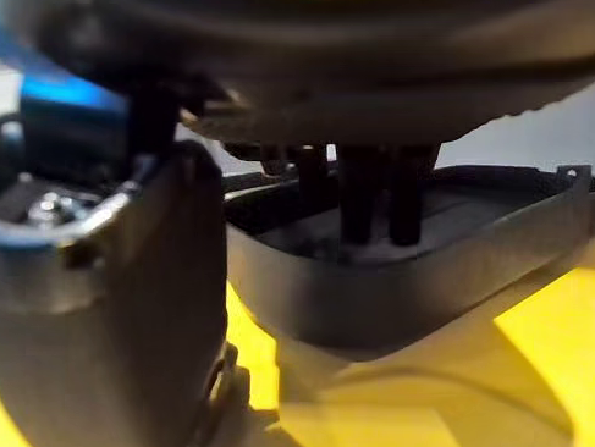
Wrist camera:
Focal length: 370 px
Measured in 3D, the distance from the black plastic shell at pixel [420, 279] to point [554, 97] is 8.5 centimeters.
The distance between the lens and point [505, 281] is 17.2 centimeters.
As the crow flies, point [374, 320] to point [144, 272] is 9.8 centimeters.
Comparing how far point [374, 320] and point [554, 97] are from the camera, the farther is point [374, 320].
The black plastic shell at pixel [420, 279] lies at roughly 14.0 centimeters from the camera.
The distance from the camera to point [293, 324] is 15.0 centimeters.
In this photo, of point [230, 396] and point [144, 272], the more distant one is point [230, 396].
